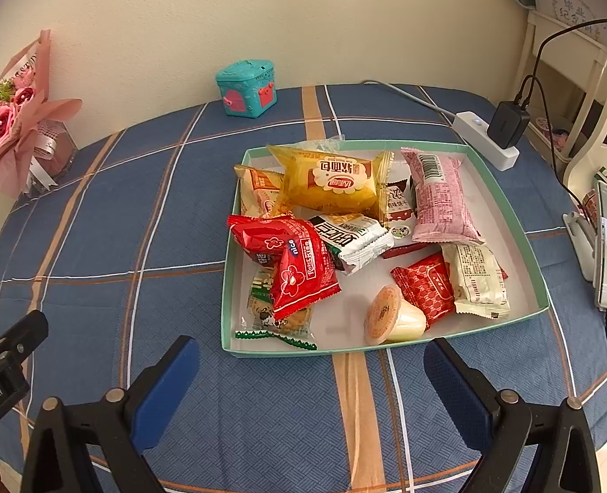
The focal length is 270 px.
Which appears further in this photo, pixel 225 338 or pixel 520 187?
pixel 520 187

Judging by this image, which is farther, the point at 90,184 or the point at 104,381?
the point at 90,184

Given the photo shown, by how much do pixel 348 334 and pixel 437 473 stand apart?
14.3cm

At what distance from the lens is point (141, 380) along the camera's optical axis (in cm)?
6.8

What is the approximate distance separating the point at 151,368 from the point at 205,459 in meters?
0.149

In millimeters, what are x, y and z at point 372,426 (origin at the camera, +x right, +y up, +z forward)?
(51, -133, 163)

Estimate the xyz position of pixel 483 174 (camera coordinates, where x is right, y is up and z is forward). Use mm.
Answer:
(221, 91, 271)

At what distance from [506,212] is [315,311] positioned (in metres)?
0.236

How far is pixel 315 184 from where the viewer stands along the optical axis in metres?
0.201

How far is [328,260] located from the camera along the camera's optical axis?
19.6 centimetres

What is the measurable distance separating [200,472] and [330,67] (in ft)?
2.002

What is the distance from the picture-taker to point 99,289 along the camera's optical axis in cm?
24.7

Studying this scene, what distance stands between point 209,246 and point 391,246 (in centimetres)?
17.6

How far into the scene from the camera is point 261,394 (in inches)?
7.22

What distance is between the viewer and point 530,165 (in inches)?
12.42

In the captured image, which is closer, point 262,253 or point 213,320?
point 262,253

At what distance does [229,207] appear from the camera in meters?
0.291

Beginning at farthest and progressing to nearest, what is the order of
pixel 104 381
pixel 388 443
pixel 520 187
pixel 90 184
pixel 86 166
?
pixel 86 166 → pixel 90 184 → pixel 520 187 → pixel 104 381 → pixel 388 443

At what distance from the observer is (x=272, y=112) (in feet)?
1.334

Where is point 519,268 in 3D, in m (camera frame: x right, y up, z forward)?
(0.223, -0.020, 0.214)

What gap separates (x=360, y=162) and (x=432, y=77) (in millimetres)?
440

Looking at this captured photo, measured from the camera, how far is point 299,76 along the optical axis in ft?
1.466

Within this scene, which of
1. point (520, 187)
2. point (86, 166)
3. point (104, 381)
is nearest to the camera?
point (104, 381)
